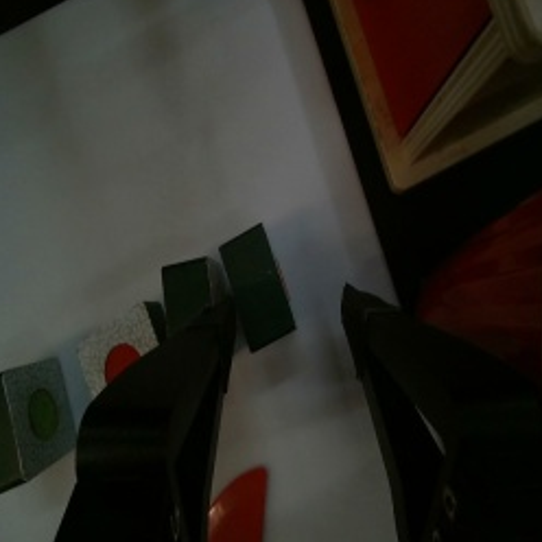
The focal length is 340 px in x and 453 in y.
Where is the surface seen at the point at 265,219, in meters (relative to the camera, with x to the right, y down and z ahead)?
(-0.003, -0.020, 0.179)

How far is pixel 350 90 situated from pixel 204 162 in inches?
3.28

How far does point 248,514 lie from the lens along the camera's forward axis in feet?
0.560

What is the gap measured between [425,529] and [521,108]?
6.46 inches

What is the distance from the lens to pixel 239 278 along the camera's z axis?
0.152 meters

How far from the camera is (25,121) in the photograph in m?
0.188

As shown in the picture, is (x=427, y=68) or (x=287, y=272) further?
(x=287, y=272)

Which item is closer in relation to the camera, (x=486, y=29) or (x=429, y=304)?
(x=486, y=29)

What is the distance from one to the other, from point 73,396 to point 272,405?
0.105 meters

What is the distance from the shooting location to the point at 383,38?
156mm

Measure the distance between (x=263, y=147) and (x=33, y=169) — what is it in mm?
126

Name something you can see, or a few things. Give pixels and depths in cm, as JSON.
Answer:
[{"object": "red toy knife", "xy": [232, 508], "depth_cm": 17.1}]

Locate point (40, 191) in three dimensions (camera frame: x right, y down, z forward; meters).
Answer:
(-0.126, -0.033, 0.185)

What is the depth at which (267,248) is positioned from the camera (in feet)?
0.499

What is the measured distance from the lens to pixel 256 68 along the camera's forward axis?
18.4 cm

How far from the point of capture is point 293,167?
0.590ft

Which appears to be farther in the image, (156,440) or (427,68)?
(427,68)

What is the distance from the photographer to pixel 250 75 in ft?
0.603
